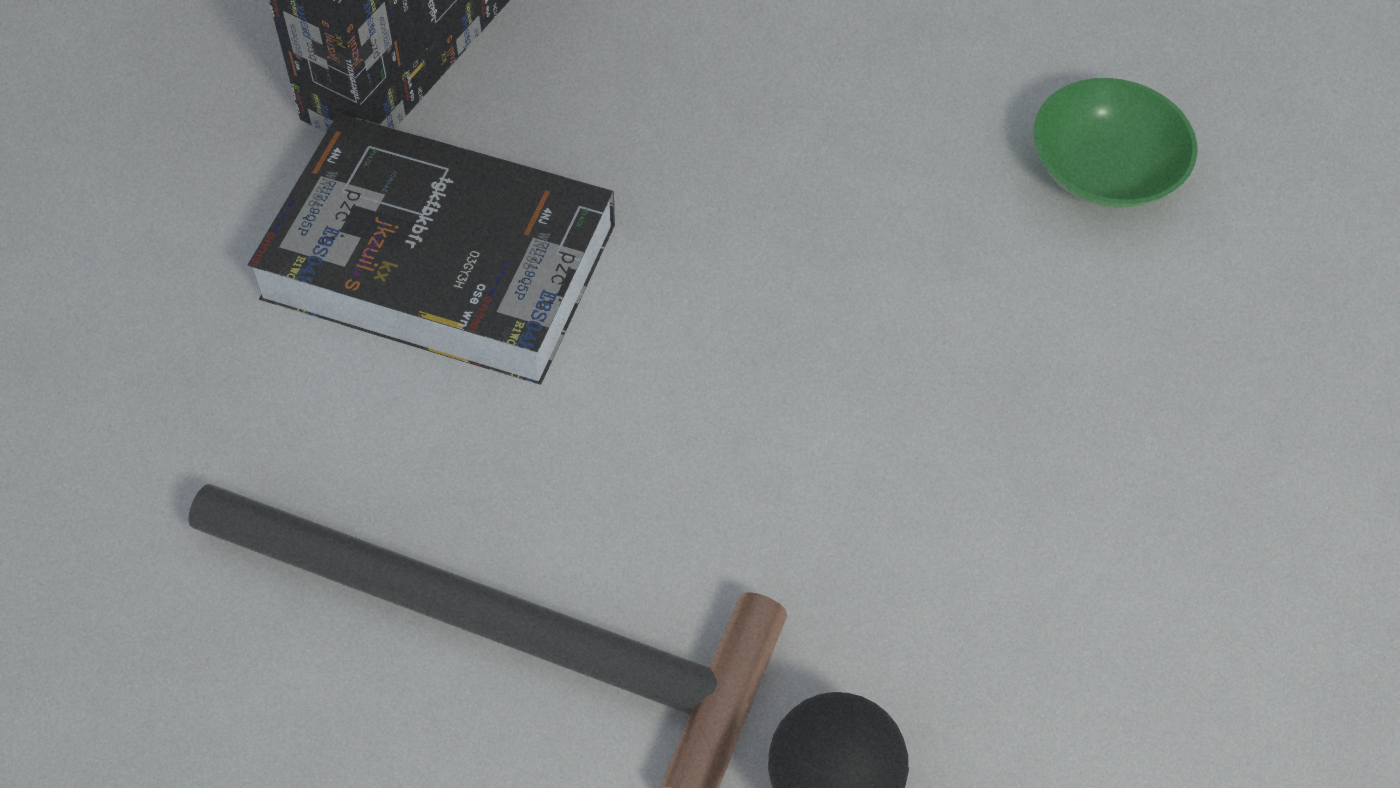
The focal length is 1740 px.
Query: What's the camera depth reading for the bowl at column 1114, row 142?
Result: That's 107.5 cm.
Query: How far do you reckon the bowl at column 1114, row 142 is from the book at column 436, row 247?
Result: Just about 42.1 cm.
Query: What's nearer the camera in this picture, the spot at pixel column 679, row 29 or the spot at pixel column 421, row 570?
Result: The spot at pixel column 421, row 570 is nearer.
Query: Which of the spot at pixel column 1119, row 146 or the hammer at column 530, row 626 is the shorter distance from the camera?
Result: the hammer at column 530, row 626
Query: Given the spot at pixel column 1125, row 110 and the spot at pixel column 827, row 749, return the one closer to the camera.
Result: That would be the spot at pixel column 827, row 749.
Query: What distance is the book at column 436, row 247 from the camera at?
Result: 98.5 cm, roughly.
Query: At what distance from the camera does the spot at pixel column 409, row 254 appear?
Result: Roughly 98.2 cm.
